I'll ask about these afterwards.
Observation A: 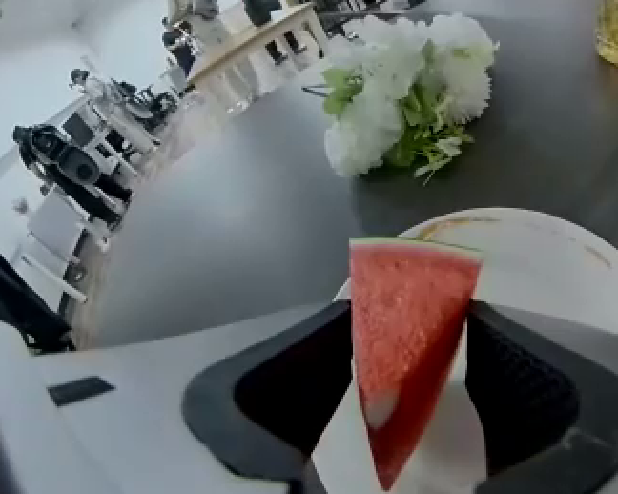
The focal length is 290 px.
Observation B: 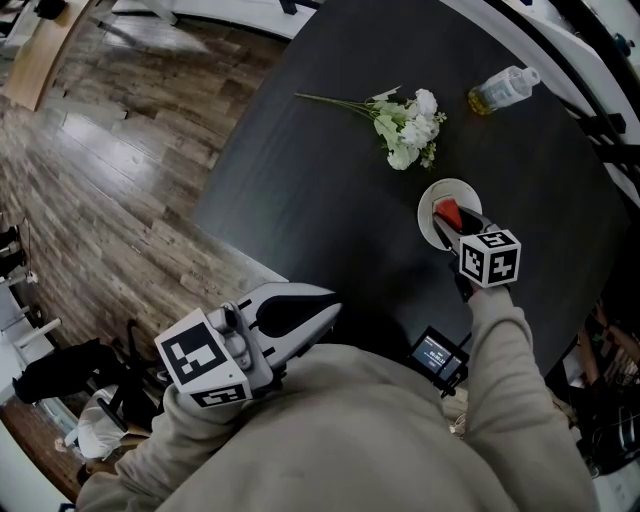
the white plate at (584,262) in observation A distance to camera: 84mm
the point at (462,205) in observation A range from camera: 140mm
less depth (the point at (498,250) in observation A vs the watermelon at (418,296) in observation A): the watermelon at (418,296) in observation A
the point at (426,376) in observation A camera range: 72mm
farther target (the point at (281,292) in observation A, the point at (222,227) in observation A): the point at (222,227) in observation A
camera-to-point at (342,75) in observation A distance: 169mm
